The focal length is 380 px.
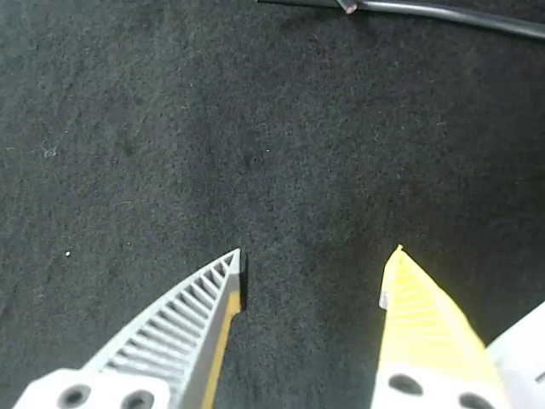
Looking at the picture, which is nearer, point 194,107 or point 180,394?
point 180,394

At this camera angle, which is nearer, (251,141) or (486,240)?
(486,240)

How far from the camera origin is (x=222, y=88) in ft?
0.562

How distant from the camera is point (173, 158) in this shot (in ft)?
0.571

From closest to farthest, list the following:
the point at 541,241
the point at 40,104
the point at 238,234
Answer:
the point at 541,241, the point at 238,234, the point at 40,104

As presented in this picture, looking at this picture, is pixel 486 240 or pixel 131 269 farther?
pixel 131 269

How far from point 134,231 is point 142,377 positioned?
10.8cm

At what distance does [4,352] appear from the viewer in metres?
0.188

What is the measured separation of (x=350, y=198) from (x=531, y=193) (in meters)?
0.059

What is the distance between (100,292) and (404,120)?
5.87 inches

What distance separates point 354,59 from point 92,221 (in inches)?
5.46

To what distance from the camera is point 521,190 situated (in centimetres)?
12.9

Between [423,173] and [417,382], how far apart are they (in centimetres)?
8.4

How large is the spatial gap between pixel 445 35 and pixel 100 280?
0.580 ft

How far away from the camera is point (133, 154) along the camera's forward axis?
7.14 inches

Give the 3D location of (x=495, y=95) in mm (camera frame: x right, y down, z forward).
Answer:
(79, -39, 137)

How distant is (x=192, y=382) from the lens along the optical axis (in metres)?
0.079

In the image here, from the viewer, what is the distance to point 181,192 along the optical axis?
6.68 inches

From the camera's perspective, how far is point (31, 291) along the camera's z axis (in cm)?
18.9

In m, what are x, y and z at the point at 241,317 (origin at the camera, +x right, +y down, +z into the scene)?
(-0.012, 0.045, 0.153)

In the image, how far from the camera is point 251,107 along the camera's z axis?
16.5cm

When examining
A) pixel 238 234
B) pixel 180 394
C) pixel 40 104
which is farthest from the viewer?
pixel 40 104

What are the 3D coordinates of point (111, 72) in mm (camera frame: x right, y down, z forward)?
(-80, -66, 193)
